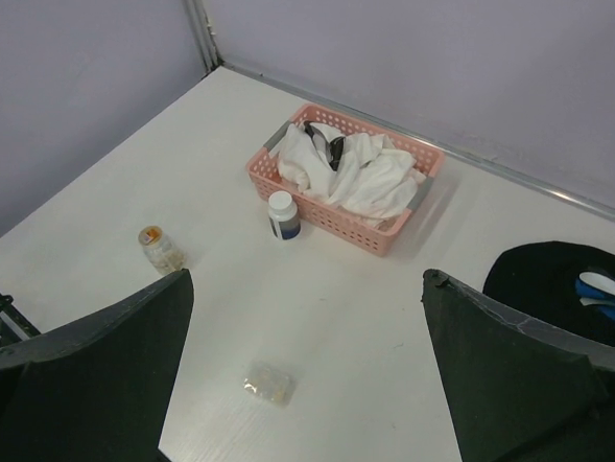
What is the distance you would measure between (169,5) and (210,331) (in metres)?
0.75

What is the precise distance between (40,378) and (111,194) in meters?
0.84

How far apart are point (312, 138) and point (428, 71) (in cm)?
24.9

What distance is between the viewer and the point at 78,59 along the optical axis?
817 millimetres

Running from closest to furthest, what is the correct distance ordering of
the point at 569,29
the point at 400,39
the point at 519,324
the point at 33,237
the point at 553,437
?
the point at 553,437 < the point at 519,324 < the point at 569,29 < the point at 400,39 < the point at 33,237

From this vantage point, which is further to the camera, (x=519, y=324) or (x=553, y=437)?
(x=519, y=324)

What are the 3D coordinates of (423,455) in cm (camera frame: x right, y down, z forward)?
(14.8, 28.7, 51.6)

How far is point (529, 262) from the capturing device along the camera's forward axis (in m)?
0.61

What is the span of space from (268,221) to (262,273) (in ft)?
0.35

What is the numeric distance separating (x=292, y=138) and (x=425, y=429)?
0.50 m

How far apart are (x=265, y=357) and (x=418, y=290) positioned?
25.9 cm

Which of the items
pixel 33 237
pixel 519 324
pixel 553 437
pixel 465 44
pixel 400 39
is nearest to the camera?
pixel 553 437

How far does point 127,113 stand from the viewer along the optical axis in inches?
37.80

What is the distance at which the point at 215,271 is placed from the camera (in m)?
0.70

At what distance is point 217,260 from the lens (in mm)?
711

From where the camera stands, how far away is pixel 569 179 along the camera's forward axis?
2.373 ft

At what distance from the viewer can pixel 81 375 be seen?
3.06 inches

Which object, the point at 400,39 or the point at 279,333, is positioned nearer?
the point at 279,333

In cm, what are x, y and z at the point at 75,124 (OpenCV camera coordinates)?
(-49.7, -22.7, 87.2)

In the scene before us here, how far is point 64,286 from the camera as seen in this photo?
71.1 cm

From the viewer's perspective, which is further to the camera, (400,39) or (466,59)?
(400,39)

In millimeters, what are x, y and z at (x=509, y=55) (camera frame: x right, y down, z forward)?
(318, -276, 634)

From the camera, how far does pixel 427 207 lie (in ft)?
2.41
